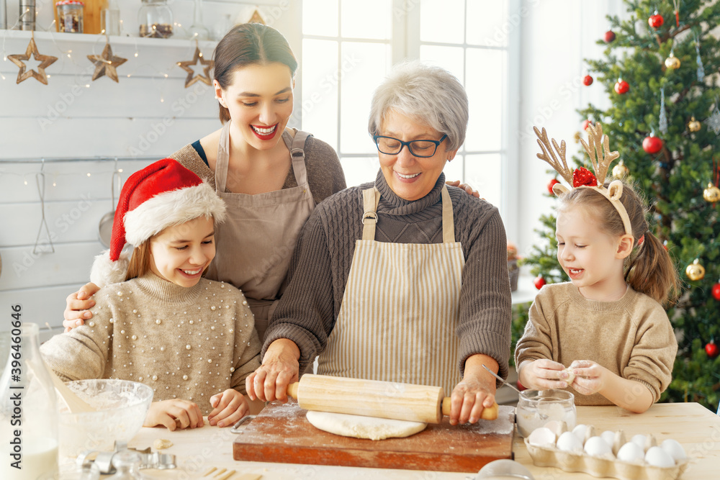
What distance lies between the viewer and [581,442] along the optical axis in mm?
1068

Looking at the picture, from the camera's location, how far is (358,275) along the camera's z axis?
1544 millimetres

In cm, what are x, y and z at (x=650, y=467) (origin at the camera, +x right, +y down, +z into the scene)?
(46, 36, 101)

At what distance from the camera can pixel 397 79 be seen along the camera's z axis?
1.50 metres

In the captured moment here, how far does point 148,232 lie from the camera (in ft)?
5.00

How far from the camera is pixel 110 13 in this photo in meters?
2.57

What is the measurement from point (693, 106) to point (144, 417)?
249 cm

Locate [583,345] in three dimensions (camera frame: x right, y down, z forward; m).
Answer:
(0.55, 0.26, 1.58)

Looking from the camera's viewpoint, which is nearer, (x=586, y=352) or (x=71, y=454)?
(x=71, y=454)

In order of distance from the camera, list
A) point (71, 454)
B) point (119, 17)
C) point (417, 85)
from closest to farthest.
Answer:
point (71, 454) → point (417, 85) → point (119, 17)

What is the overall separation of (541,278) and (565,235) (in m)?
1.35

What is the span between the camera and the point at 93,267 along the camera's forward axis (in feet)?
5.45

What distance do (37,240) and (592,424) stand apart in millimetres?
2287

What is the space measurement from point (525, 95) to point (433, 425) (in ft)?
9.97

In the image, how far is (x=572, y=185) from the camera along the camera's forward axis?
164 cm

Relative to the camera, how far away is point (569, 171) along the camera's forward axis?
64.8 inches

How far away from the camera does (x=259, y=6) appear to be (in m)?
2.93

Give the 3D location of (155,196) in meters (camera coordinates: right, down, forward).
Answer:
(-0.50, -0.11, 1.55)

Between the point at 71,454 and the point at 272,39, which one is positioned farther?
the point at 272,39

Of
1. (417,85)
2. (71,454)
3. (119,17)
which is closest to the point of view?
(71,454)

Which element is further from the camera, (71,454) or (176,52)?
(176,52)

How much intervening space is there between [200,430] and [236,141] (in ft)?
2.66

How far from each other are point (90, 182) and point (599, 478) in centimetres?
234
